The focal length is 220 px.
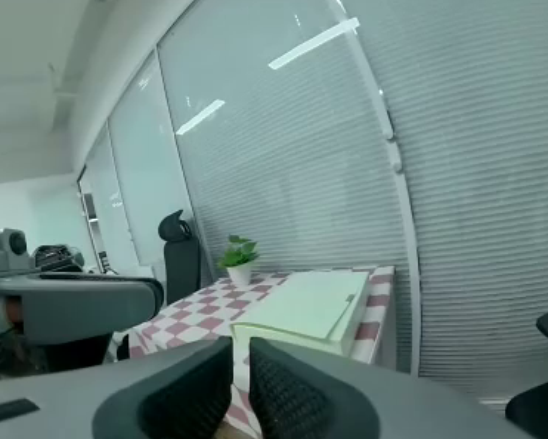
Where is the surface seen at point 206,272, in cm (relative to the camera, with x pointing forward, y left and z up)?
(133.4, 42.3, -33.7)

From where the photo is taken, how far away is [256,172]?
102.8 centimetres

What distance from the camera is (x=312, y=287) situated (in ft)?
1.978

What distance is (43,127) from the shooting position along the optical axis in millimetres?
2407

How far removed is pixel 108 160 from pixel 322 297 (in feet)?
8.000

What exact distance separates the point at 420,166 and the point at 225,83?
0.941m

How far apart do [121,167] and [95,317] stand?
217.5 centimetres

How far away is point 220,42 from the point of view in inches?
38.44

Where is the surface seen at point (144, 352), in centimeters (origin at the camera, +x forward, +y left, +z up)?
(67.7, 47.9, -51.0)

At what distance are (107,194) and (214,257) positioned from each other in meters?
1.762

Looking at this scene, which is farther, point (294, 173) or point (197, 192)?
point (197, 192)

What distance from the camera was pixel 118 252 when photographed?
2124 mm

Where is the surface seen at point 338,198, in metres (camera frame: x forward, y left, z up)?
(0.859, -0.251, 0.079)

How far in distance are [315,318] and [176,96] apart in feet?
4.649

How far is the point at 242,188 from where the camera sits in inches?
42.60

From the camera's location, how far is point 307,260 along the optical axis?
969 millimetres

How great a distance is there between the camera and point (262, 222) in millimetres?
1059

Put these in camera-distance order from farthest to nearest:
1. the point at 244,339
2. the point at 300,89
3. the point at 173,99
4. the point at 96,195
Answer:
the point at 96,195 → the point at 173,99 → the point at 300,89 → the point at 244,339

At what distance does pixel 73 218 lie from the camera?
277.8 cm

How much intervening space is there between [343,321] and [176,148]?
1.315 m

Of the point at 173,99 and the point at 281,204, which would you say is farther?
the point at 173,99

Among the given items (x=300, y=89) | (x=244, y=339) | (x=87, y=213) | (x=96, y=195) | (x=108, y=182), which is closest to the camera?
(x=244, y=339)

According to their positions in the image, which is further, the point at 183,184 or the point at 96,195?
the point at 96,195
